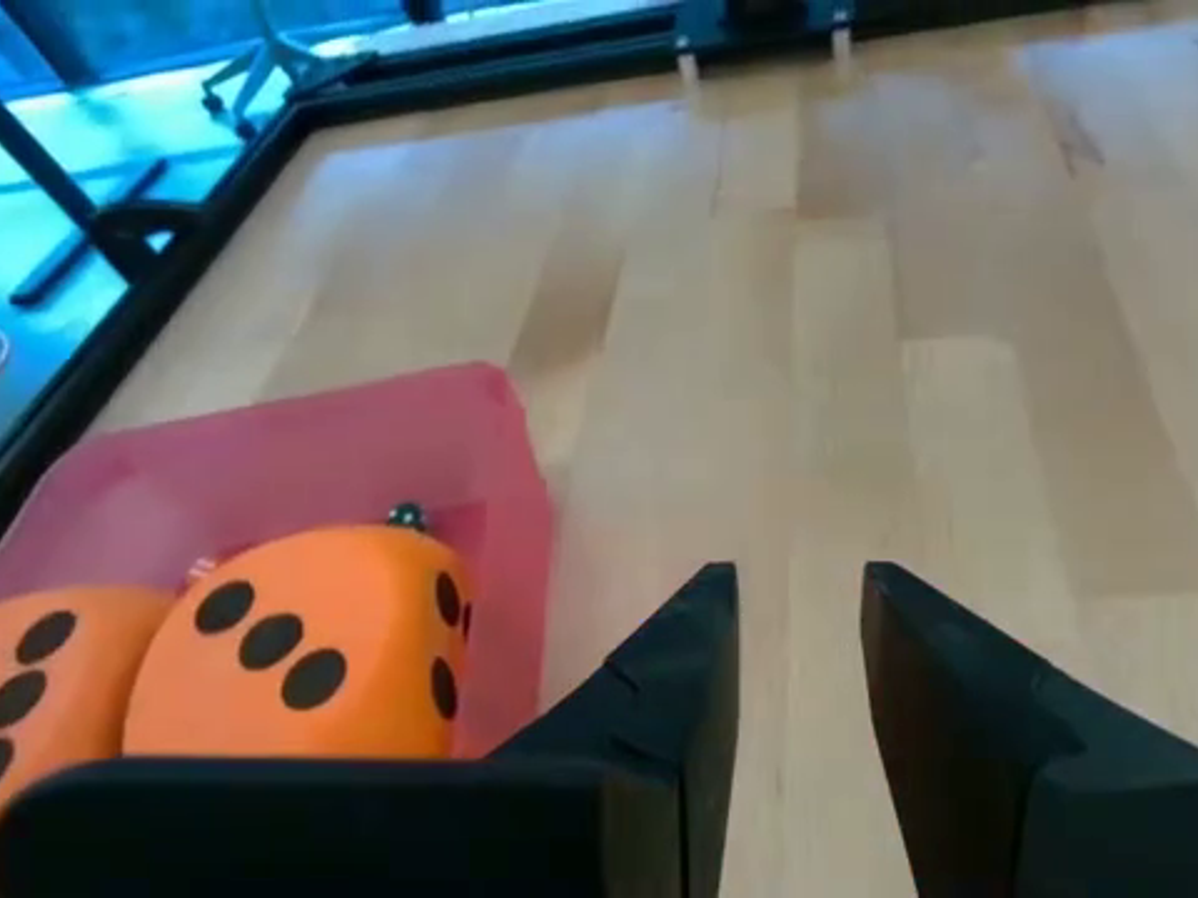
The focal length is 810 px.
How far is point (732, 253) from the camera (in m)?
0.45
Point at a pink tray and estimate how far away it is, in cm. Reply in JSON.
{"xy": [168, 495], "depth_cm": 34.6}
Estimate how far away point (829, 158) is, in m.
0.49
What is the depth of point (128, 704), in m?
0.22
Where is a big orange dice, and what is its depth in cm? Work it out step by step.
Pixel: (305, 652)
Endpoints: (154, 638), (461, 642)
Size in pixels = sqrt((461 - 154)**2 + (642 - 638)**2) = 307 px
True size ~ 8.8 cm
Depth = focal length * true size / size in pixels = 810 * 8.8 / 307 = 23.2 cm
